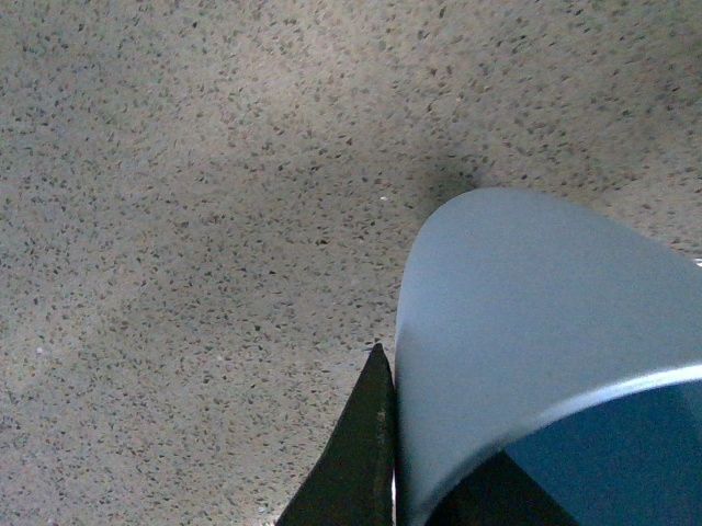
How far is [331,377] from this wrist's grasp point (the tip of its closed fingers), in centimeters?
9.9

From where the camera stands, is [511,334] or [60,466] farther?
[60,466]

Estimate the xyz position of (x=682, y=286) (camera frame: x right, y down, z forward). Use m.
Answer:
(0.051, 0.003, 0.066)

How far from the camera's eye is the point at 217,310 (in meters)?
0.198

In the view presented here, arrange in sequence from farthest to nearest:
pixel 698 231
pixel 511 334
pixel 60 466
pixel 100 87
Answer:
pixel 60 466
pixel 100 87
pixel 698 231
pixel 511 334

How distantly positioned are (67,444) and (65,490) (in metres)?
0.025

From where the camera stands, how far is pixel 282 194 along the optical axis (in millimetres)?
188

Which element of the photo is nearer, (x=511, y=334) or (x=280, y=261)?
(x=511, y=334)

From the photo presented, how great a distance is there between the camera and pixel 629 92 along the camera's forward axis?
16.7cm

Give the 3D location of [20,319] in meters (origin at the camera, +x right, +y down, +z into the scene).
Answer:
(-0.160, 0.024, 0.210)

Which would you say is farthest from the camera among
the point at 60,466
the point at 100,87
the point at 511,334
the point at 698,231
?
the point at 60,466

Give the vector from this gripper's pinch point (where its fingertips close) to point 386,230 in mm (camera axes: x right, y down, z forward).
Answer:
(6, -38, 83)

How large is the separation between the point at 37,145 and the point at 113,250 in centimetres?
5.9

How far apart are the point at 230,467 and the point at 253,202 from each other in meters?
0.125

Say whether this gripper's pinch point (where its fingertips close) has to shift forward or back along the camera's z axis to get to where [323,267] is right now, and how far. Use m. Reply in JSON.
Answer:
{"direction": "forward", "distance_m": 0.088}

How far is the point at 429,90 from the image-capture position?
175 millimetres

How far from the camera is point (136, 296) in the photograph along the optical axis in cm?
20.2

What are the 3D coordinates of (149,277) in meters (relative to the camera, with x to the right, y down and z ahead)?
(-0.092, 0.004, 0.200)

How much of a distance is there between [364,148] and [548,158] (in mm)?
74

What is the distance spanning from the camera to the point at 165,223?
196 mm

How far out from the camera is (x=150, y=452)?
210mm

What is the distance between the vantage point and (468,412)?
0.201 feet

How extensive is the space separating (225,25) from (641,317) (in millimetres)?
189

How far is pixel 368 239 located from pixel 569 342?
0.129 meters

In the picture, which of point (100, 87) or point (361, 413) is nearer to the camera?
point (361, 413)

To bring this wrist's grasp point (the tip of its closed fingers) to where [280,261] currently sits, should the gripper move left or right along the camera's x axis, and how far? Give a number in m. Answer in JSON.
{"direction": "left", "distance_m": 0.040}

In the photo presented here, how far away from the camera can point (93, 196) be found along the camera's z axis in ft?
0.651
